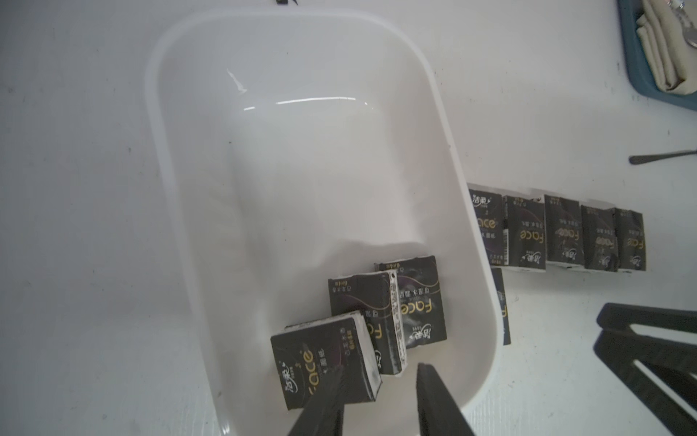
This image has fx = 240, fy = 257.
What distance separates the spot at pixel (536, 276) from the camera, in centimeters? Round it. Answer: It's 25 cm away.
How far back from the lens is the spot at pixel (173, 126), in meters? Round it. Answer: Maybe 0.12 m.
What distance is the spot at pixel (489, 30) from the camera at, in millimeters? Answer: Roughly 284 mm.
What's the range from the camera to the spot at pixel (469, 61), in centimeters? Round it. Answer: 27 cm.
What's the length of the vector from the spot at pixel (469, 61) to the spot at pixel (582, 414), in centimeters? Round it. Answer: approx 37 cm
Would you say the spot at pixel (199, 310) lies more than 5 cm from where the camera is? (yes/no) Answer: Yes
